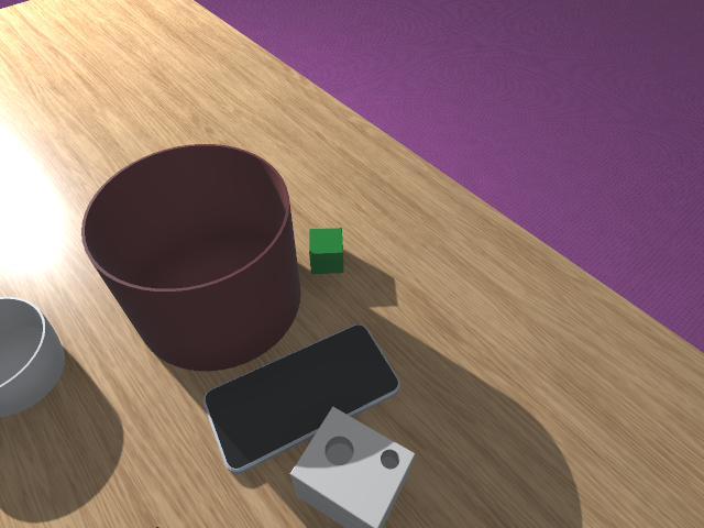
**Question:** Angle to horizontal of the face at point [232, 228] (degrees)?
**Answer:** 90

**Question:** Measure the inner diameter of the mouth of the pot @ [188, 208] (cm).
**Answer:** 14.7

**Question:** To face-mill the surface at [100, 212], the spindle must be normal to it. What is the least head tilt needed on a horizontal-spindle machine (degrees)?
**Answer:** 0

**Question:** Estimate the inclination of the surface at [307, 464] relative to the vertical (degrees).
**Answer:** 90

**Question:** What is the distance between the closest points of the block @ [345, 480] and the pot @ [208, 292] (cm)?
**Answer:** 9.4

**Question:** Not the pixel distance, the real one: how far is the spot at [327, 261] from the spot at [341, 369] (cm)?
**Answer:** 10.6

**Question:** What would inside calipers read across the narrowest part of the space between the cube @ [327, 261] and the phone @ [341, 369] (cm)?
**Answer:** 6.2

